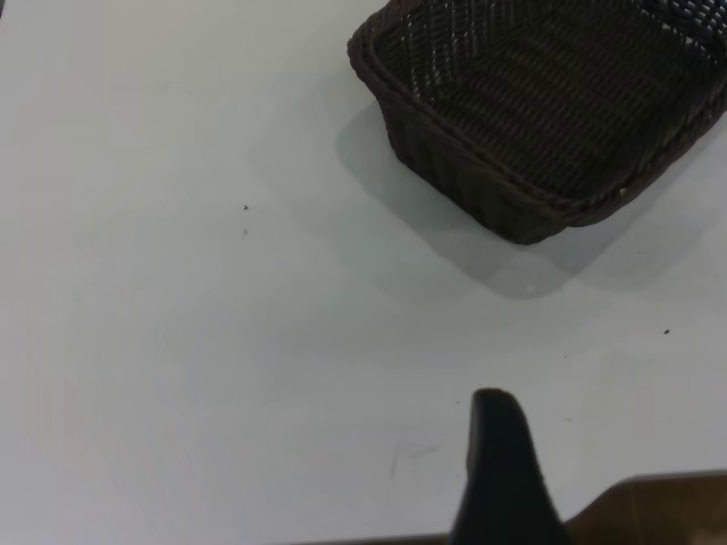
the black basket @ (545, 115) distance to camera (millimeters): 515
the surface at (322, 260) camera range (millimeters): 481
the surface at (308, 93) depth (from camera) (millimeters): 547
d(the black basket @ (545, 115), the surface at (359, 351)) (millimeters): 225
the surface at (359, 351) distance from viewpoint (millimeters): 451
